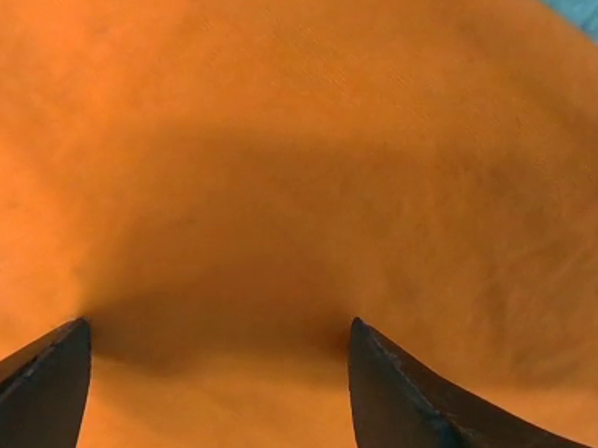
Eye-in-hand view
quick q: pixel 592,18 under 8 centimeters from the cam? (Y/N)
N
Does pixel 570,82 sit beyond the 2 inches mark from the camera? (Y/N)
Y
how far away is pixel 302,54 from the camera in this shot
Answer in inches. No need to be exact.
5 inches from the camera.
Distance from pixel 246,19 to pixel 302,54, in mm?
It's about 13 millimeters.
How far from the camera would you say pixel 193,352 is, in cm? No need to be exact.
Pixel 193,352 sits about 16 centimeters away.
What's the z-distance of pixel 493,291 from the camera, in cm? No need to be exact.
Close to 15 centimeters.
